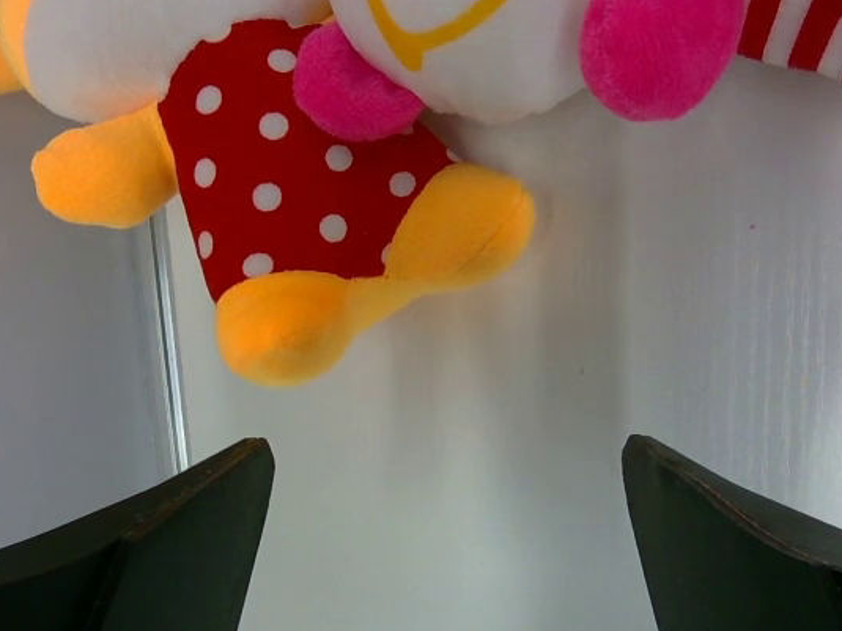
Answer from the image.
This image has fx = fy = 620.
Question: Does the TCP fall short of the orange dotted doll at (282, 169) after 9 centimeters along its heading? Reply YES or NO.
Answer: NO.

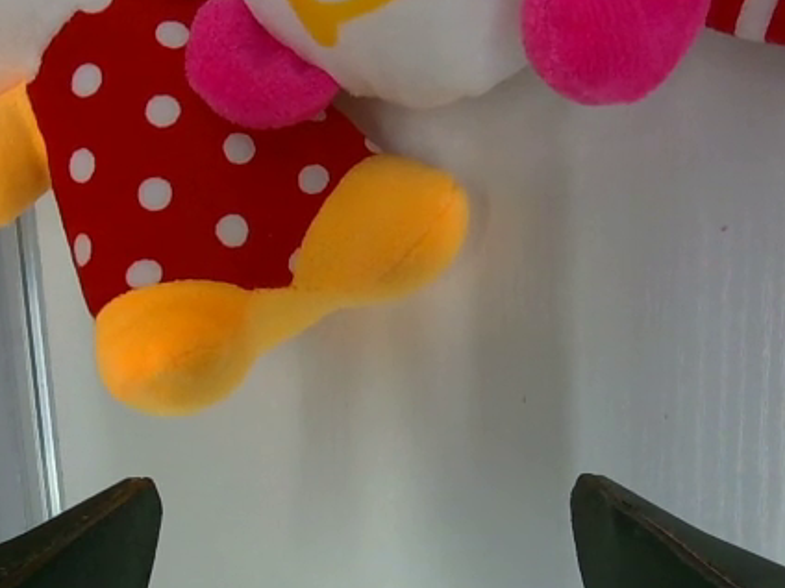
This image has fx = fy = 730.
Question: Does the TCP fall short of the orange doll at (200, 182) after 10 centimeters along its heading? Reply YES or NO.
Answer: NO.

